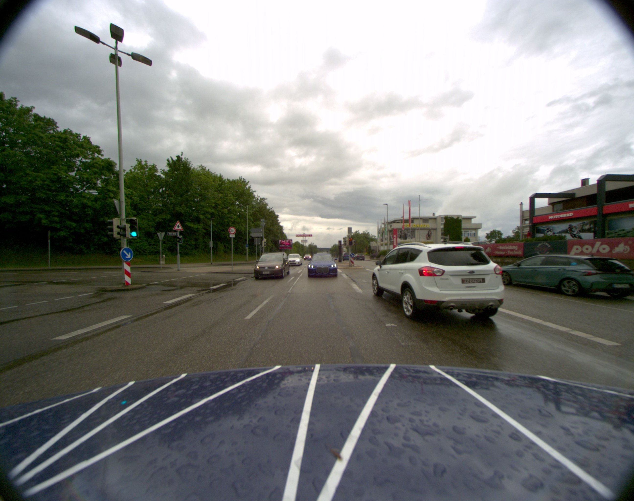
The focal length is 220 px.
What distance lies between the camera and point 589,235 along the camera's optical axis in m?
24.5

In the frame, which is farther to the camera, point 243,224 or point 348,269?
point 243,224

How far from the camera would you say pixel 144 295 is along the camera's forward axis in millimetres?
9176

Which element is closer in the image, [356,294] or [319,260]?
[356,294]

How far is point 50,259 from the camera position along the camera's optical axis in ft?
72.6

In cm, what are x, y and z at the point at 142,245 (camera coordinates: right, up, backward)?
(-2244, 96, -2845)

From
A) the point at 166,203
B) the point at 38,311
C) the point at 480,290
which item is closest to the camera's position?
the point at 480,290

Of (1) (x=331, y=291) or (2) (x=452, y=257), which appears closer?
(2) (x=452, y=257)

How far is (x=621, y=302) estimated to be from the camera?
20.9ft

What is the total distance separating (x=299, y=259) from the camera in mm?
26461

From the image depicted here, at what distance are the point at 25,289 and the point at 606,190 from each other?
51788 millimetres

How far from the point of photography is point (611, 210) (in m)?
22.3

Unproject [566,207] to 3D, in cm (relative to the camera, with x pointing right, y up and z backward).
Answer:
(3525, 641, -3166)

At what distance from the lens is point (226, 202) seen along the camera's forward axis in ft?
123

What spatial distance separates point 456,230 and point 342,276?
210ft

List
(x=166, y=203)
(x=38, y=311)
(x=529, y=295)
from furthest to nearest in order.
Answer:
(x=166, y=203), (x=529, y=295), (x=38, y=311)

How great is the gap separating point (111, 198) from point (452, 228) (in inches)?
2920

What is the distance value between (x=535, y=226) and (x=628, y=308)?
105ft

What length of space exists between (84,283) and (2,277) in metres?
7.07

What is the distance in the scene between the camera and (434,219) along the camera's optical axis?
6832cm

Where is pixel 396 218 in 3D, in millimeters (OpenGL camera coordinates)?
(25533, 11084, -72278)

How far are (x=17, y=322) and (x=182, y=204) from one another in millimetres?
30921

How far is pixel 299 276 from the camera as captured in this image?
15.2 meters
